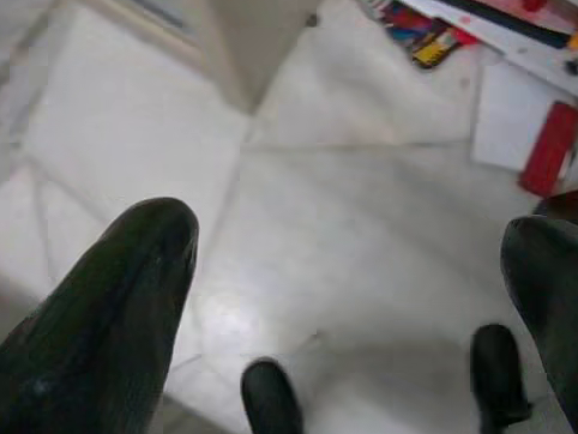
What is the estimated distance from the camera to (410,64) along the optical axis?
67.0 centimetres

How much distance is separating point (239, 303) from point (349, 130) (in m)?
0.285

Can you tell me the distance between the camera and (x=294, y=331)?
0.665m

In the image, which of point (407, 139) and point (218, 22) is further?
point (407, 139)

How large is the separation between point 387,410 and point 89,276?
0.645 meters

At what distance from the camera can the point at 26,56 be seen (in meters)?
0.721

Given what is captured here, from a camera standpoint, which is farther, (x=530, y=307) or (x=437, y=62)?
(x=437, y=62)

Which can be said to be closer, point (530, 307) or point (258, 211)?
point (530, 307)

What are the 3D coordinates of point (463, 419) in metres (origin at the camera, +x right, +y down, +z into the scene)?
(0.231, 0.266, 0.635)

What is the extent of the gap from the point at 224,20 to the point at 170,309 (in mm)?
363

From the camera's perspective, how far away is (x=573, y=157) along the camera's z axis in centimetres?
63.2

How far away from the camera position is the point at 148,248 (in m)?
0.078

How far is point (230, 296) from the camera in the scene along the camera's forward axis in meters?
0.677

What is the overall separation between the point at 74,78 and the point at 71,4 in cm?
11.3

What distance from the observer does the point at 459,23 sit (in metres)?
0.629

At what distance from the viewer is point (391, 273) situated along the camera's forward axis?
0.658m

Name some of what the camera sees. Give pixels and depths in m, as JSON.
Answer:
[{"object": "red strip", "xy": [551, 146], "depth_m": 0.637}, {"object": "pale floor", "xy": [330, 260], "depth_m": 0.667}]

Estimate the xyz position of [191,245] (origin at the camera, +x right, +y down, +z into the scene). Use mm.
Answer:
(-20, 6, 102)
